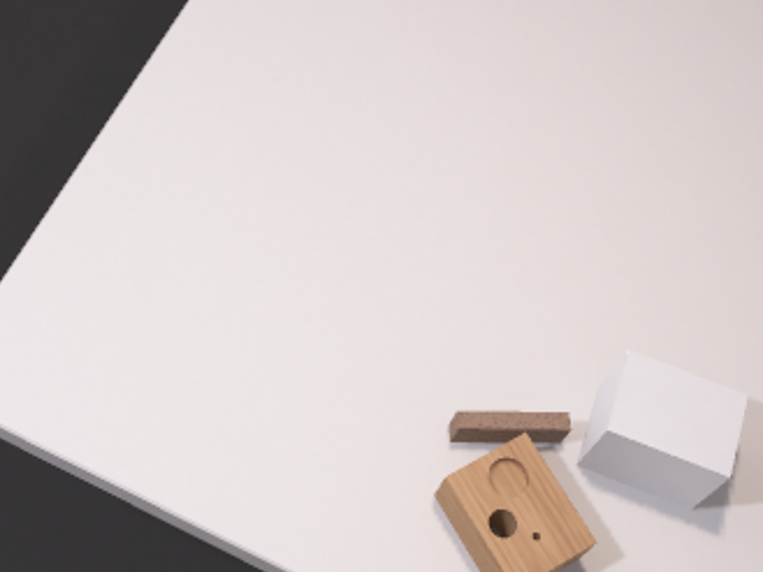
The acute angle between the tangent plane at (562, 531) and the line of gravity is 90°.
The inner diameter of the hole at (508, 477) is 2.8 centimeters.
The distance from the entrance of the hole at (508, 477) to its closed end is 0.7 centimeters.
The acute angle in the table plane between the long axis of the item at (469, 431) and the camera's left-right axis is 2°.
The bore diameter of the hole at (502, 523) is 2.0 centimeters.
